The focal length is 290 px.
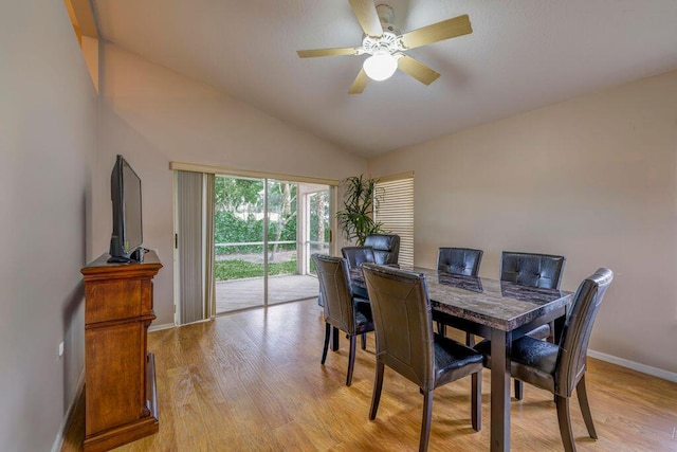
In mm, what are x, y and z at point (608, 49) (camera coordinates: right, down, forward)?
(2034, -1330, 2205)

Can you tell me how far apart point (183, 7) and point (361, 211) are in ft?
11.5

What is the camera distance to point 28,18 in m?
1.35

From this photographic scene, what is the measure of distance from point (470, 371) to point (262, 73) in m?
3.43

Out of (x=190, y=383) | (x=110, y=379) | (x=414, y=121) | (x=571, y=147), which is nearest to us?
(x=110, y=379)

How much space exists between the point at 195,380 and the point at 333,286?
1386 mm

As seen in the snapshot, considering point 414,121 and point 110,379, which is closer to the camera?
point 110,379

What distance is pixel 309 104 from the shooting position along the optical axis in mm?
3783

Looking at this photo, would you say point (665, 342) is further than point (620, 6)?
Yes

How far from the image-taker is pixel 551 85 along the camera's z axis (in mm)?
2709

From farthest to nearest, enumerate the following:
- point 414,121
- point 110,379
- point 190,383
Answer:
point 414,121 → point 190,383 → point 110,379

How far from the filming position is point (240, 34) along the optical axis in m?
2.72

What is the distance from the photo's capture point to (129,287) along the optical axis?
1.76m

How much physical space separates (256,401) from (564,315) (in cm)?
223

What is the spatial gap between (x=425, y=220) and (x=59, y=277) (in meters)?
3.99

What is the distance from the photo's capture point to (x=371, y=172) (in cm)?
537

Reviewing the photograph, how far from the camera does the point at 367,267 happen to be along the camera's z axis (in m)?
1.81

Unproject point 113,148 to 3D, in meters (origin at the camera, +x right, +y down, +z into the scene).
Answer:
(-2.51, -0.86, 3.27)

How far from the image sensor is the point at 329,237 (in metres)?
5.15

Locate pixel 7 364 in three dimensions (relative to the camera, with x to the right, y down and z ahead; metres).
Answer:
(-1.31, 0.55, 1.16)

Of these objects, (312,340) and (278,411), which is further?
(312,340)

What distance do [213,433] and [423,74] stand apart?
2912 millimetres

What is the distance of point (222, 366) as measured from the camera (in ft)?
8.69
